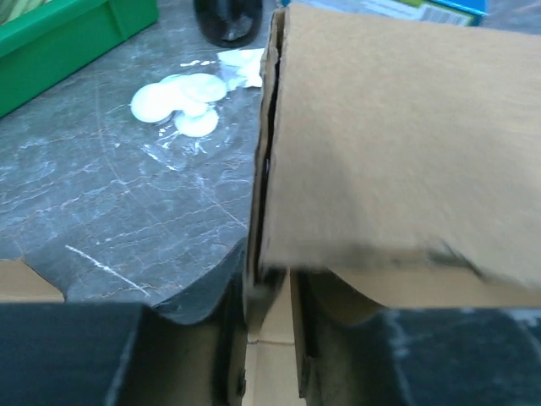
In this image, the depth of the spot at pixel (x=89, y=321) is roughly 33mm.
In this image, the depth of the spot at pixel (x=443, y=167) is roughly 92mm.
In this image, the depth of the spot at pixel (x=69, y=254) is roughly 223mm.
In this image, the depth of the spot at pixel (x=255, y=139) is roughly 270mm.
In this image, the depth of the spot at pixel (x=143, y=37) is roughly 312mm.
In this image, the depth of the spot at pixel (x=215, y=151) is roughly 265mm.
